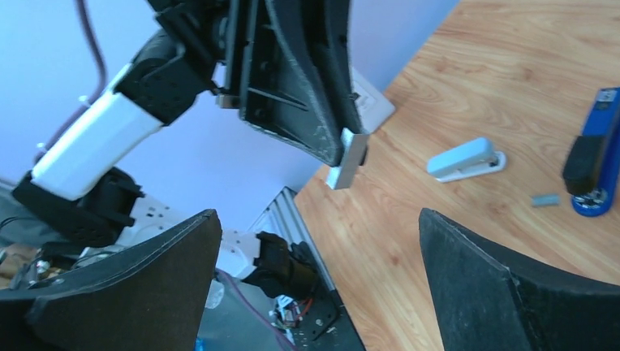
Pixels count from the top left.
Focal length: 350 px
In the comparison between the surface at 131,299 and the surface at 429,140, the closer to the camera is the surface at 131,299.
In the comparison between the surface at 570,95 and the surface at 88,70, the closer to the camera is the surface at 570,95.
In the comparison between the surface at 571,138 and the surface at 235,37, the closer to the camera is the surface at 235,37.
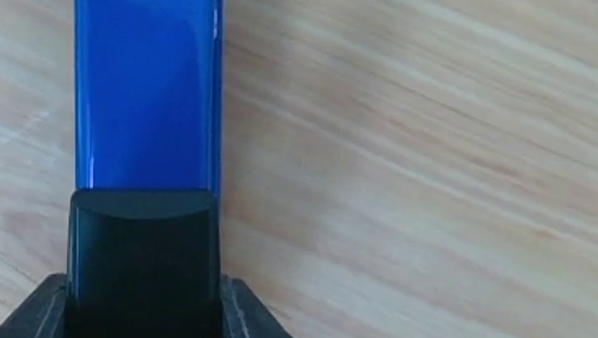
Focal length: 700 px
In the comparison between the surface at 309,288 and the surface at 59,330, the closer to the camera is the surface at 59,330.
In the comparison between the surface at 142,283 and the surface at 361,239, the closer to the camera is the surface at 142,283.
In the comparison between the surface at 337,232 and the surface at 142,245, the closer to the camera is the surface at 142,245.
